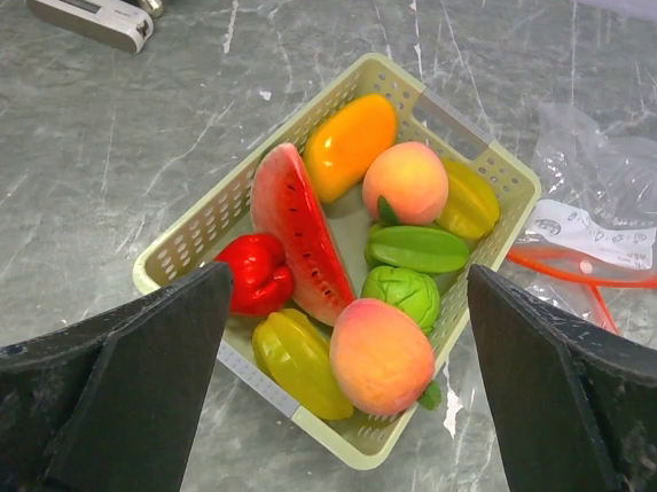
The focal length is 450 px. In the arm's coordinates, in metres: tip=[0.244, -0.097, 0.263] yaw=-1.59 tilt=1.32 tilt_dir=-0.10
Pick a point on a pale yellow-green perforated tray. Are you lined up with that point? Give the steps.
Pale yellow-green perforated tray: pixel (362, 439)
Where the gripper would land if it went straight down: (286, 356)
Gap right in the image ≈ 0.058 m
Gap up in the image ≈ -0.054 m
Image right, in the arm's axes = (cos(yaw), sin(yaw)) = (cos(-1.59), sin(-1.59)) = (-0.019, -1.000)
Image up, in the arm's axes = (-sin(yaw), cos(yaw)) = (1.000, -0.019)
Move = gap right × image right + gap up × image up = 0.058 × (-0.019, -1.000) + (-0.054) × (1.000, -0.019) = (-0.055, -0.057) m
Goal = tip + move = (0.244, -0.097) + (-0.055, -0.057) = (0.189, -0.154) m
Length of the move = √((-0.055)² + (-0.057)²) = 0.079 m
Lined up (within 0.02 m)? 0.079 ≥ 0.02, so no
